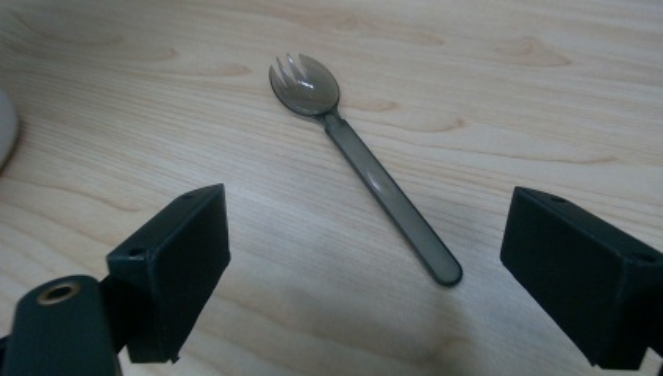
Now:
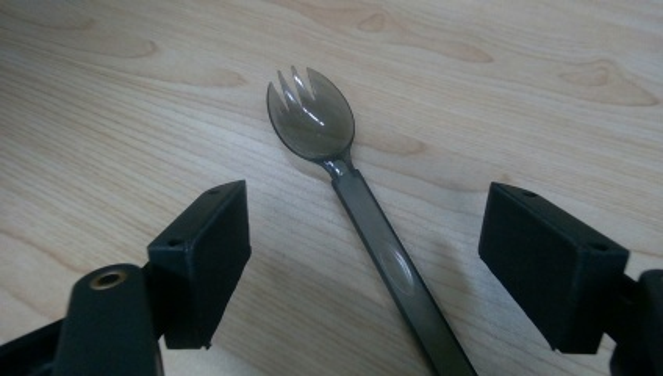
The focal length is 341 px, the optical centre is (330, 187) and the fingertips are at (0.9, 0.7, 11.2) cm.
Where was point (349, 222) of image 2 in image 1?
[342, 158]
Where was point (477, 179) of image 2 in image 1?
[438, 123]
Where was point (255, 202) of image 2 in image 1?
[266, 152]
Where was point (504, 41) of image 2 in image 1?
[451, 29]
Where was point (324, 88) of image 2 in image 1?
[312, 65]
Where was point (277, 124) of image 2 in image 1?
[278, 92]
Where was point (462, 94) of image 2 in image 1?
[421, 67]
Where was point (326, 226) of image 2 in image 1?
[323, 163]
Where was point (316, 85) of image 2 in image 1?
[306, 63]
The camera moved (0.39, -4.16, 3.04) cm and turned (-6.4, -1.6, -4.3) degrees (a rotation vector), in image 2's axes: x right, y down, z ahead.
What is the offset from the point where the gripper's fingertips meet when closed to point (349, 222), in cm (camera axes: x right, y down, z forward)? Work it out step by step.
Same point in image 1: (342, 158)
Lens distortion: small
With the camera's turn undone = (342, 158) rotated by (6.4, 1.6, 4.3) degrees = (355, 120)
Disparity in y = 120 - 222 = -102 px
Pixels from centre = 120 - 187 = -67 px
Depth = (focal length * move down - pixels from centre * move ahead) / disparity = (341 * (-4.16) - (-67) * 3.04) / (-102) = (-1418.56 - (-203.68)) / (-102) = -1214.88 / (-102) = 11.9 cm
Right of the camera = (x - centre x) * depth / focal length = (349 - 330) * 11.9 / 341 = 0.7 cm
Down from the camera = (y - centre y) * depth / focal length = (222 - 187) * 11.9 / 341 = 1.2 cm
Offset = (right, down, depth) - fingertips = (0.7, 1.2, 11.9) - (0.9, 0.7, 11.2) = (-0.2, 0.5, 0.7) cm
If I closed now, would that point be between the fingertips? maybe
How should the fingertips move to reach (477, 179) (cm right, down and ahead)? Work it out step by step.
Same point in image 1: (438, 123)
Lens distortion: small
With the camera's turn undone = (438, 123) rotated by (6.4, 1.6, 4.3) degrees = (458, 91)
Disparity in y = 91 - 179 = -88 px
Pixels from centre = 91 - 187 = -96 px
Depth = (focal length * move down - pixels from centre * move ahead) / disparity = (341 * (-4.16) - (-96) * 3.04) / (-88) = (-1418.56 - (-291.84)) / (-88) = -1126.72 / (-88) = 12.8 cm
Right of the camera = (x - centre x) * depth / focal length = (477 - 330) * 12.8 / 341 = 5.5 cm
Down from the camera = (y - centre y) * depth / focal length = (179 - 187) * 12.8 / 341 = -0.3 cm
Offset = (right, down, depth) - fingertips = (5.5, -0.3, 12.8) - (0.9, 0.7, 11.2) = (4.6, -1.0, 1.6) cm
If I closed now, would that point be between the fingertips? no
